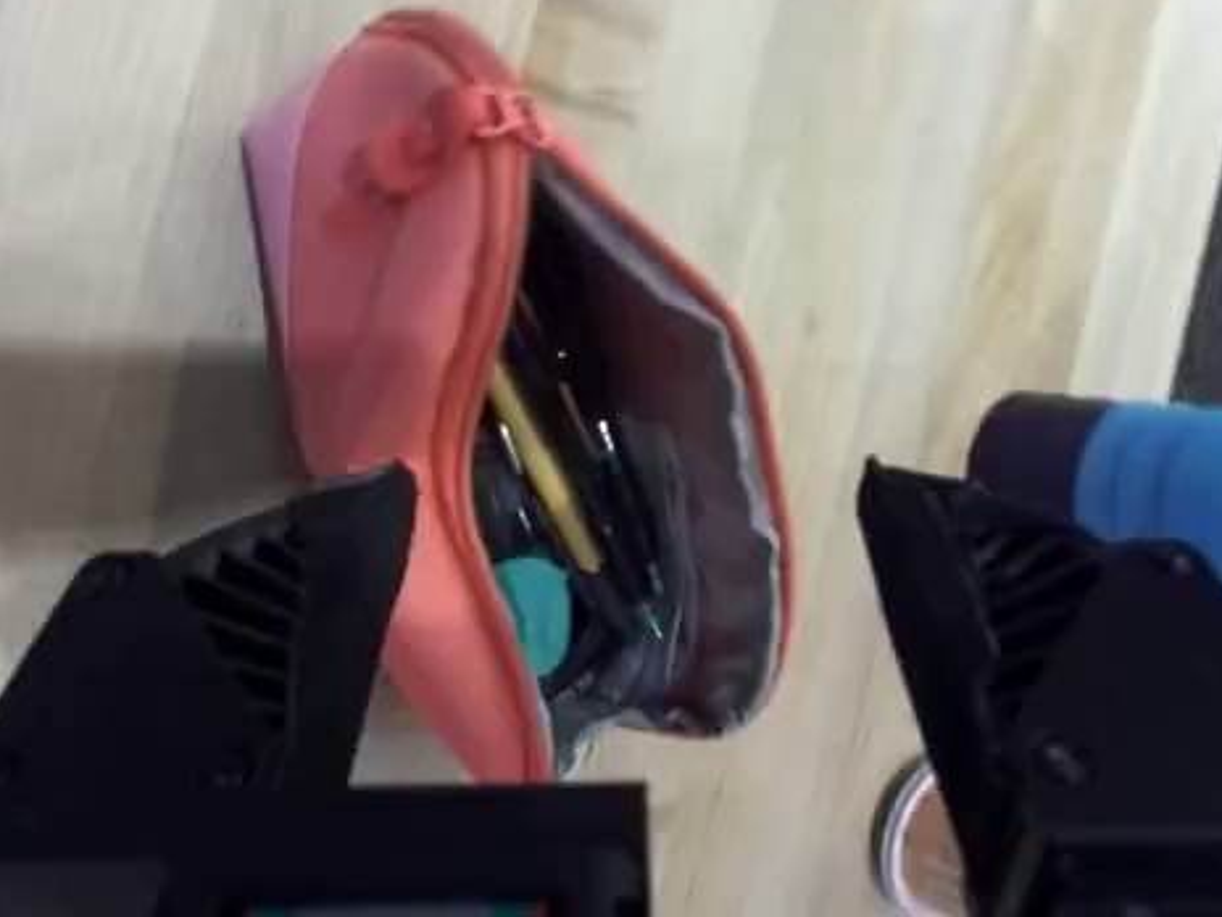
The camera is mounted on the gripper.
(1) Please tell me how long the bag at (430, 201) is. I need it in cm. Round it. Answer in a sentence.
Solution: The actual length of the bag at (430, 201) is close to 23 cm.
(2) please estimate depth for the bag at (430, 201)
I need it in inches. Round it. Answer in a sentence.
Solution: The bag at (430, 201) lies at roughly 9 in from the camera.
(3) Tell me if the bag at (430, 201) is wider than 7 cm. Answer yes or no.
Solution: yes
